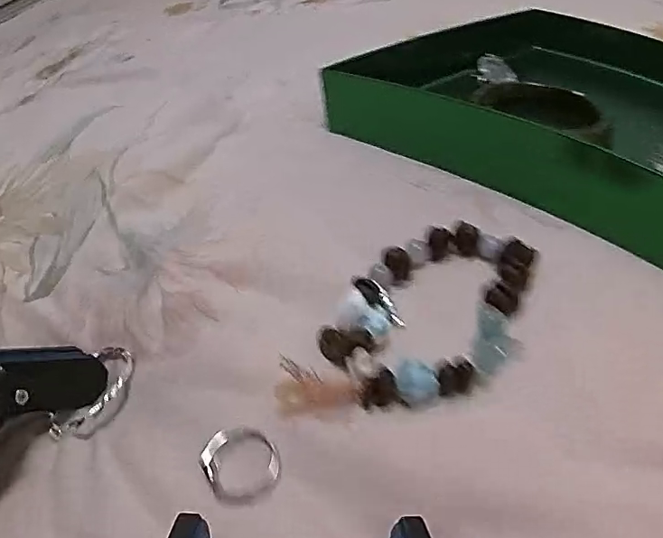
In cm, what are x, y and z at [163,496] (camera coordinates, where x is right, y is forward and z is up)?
(-4.2, 12.6, -5.6)

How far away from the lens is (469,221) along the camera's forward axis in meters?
0.202

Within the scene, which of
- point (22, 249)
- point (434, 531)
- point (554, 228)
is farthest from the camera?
point (22, 249)

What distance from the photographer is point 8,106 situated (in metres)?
0.453

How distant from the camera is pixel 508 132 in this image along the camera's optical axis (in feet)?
0.664

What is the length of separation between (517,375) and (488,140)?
10.4cm

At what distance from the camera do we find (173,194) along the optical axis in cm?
24.0

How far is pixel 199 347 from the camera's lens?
0.165m

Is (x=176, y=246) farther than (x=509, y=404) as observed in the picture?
Yes

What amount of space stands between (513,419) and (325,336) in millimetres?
59

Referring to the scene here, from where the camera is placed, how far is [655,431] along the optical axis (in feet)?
0.408

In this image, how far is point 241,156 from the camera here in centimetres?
26.2

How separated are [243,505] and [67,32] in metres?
0.844

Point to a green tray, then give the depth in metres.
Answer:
[602, 166], 0.178 metres

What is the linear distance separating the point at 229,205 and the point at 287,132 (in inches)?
2.75

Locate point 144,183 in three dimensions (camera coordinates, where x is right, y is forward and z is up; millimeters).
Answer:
(-87, 253, 43)

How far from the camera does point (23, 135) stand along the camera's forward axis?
36.0 centimetres

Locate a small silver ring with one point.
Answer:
(242,461)

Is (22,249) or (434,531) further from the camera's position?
(22,249)
